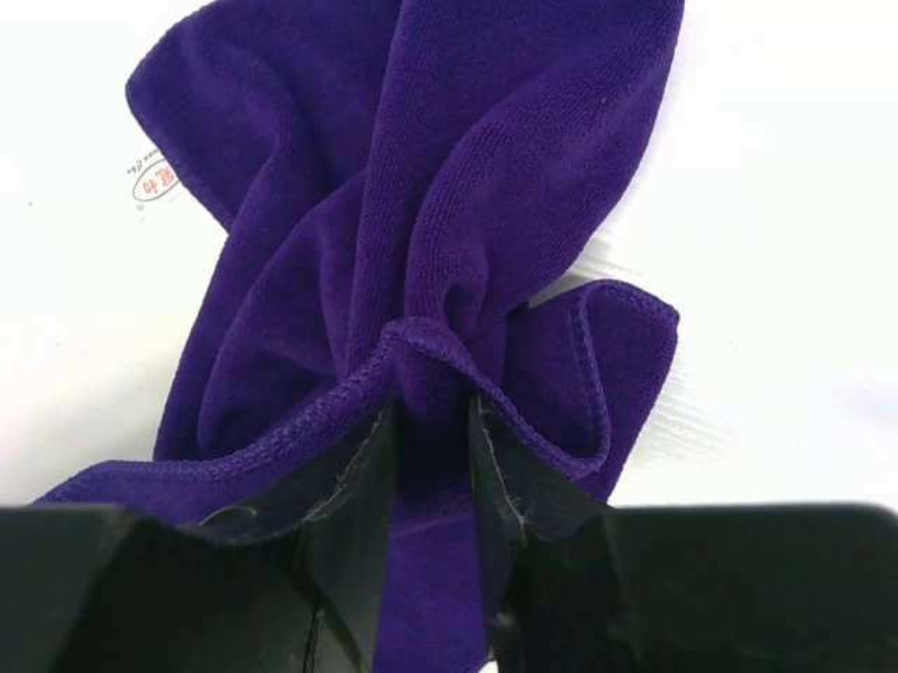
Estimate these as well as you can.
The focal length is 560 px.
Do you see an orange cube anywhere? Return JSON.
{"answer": false}
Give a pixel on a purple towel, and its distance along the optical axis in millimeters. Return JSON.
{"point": [423, 184], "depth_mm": 157}
